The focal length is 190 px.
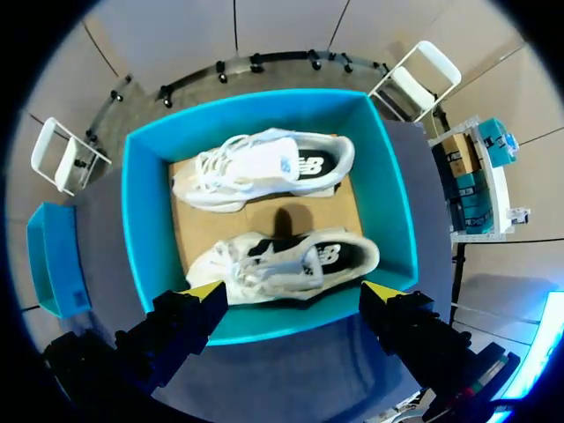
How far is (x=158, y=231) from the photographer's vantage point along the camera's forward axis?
0.24m

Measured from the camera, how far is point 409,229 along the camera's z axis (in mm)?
219

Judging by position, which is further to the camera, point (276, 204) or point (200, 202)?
point (276, 204)

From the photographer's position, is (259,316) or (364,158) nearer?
(259,316)

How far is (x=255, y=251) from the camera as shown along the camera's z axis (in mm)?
240

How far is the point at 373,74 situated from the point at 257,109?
6.441 ft

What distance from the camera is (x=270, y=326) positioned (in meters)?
0.20

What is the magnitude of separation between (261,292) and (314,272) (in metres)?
0.07

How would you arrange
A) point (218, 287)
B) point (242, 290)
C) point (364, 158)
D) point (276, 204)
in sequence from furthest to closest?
1. point (276, 204)
2. point (364, 158)
3. point (242, 290)
4. point (218, 287)

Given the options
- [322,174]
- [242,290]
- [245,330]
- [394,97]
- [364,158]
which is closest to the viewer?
[245,330]

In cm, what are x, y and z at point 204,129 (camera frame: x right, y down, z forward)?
(-13.7, -13.3, 23.8)

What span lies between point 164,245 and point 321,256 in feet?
0.86

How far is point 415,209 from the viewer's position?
387 millimetres

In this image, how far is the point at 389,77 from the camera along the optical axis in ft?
3.37

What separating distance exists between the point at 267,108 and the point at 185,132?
5.08 inches

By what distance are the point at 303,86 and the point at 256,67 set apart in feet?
1.42

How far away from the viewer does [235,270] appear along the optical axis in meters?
0.22

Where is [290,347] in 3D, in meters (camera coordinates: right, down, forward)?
(-0.009, 0.268, 0.313)

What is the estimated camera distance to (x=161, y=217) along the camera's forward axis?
25.8 cm

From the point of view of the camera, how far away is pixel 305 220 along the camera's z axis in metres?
0.33

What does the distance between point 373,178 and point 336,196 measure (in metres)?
0.09

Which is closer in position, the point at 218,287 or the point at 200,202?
the point at 218,287

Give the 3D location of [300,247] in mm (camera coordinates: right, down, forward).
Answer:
(8, 38, 231)
